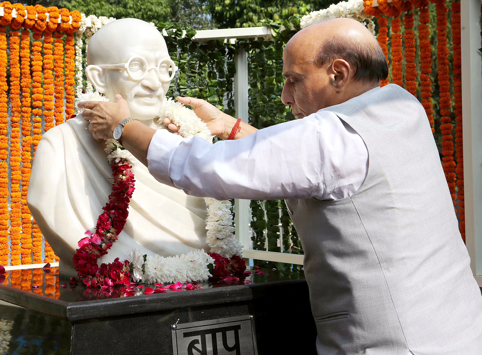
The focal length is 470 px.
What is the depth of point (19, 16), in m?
4.477
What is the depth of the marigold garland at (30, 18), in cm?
449.6
